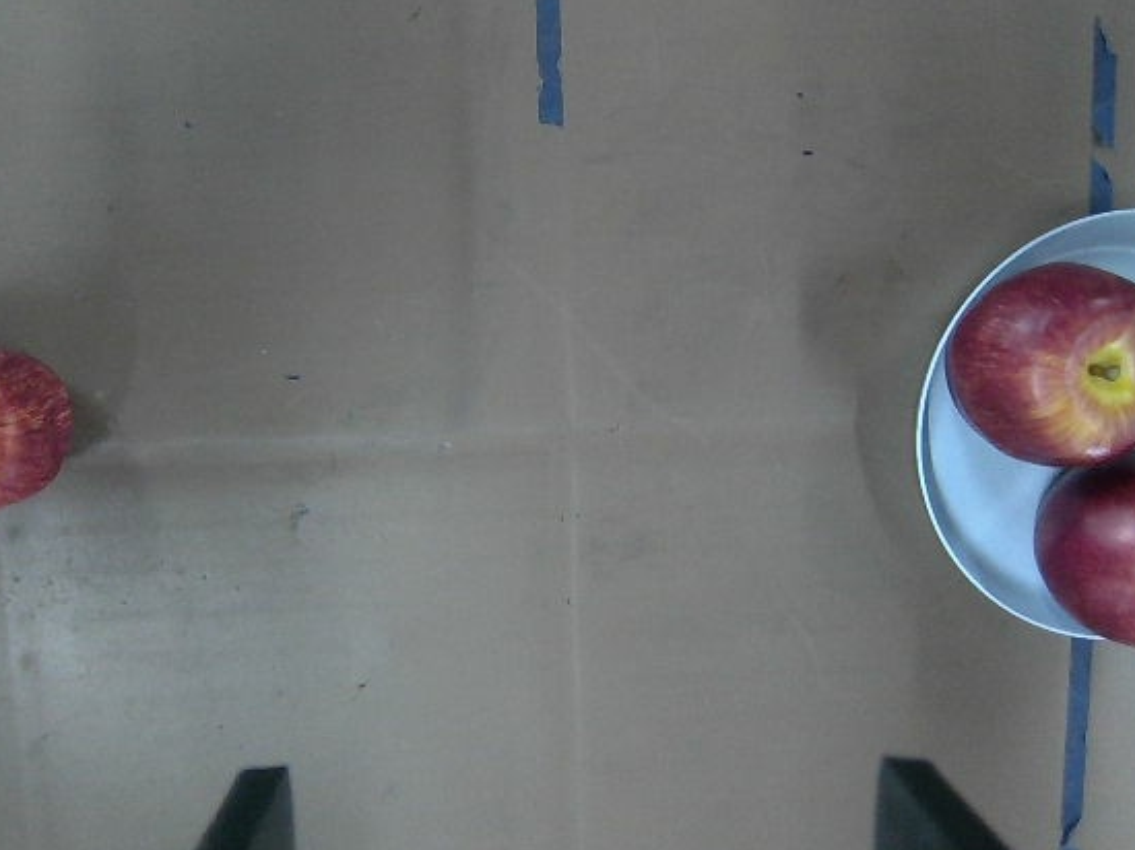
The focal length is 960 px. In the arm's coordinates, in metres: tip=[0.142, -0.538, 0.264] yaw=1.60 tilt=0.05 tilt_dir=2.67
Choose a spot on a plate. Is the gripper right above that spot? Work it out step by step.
Plate: pixel (983, 496)
Where the gripper would land: (526, 536)
Error right in the image ≈ 0.200 m
Error up in the image ≈ 0.014 m
Image right, in the arm's axes = (cos(yaw), sin(yaw)) = (cos(1.60), sin(1.60)) = (-0.029, 1.000)
Image up, in the arm's axes = (-sin(yaw), cos(yaw)) = (-1.000, -0.029)
Move = error right * image right + error up * image up = 0.200 * (-0.029, 1.000) + 0.014 * (-1.000, -0.029) = (-0.020, 0.200) m
Target = tip + move = (0.142, -0.538) + (-0.020, 0.200) = (0.122, -0.338) m
Distance to move = sqrt((-0.020)^2 + 0.200^2) = 0.201 m
Lined up (within 0.02 m)? 0.201 >= 0.02, so no
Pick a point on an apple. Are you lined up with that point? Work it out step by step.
Apple: pixel (1055, 357)
Where the gripper would land: (526, 536)
Error right in the image ≈ 0.192 m
Error up in the image ≈ 0.073 m
Image right, in the arm's axes = (cos(yaw), sin(yaw)) = (cos(1.60), sin(1.60)) = (-0.029, 1.000)
Image up, in the arm's axes = (-sin(yaw), cos(yaw)) = (-1.000, -0.029)
Move = error right * image right + error up * image up = 0.192 * (-0.029, 1.000) + 0.073 * (-1.000, -0.029) = (-0.079, 0.190) m
Target = tip + move = (0.142, -0.538) + (-0.079, 0.190) = (0.063, -0.348) m
Distance to move = sqrt((-0.079)^2 + 0.190^2) = 0.206 m
Lined up (within 0.02 m)? 0.206 >= 0.02, so no
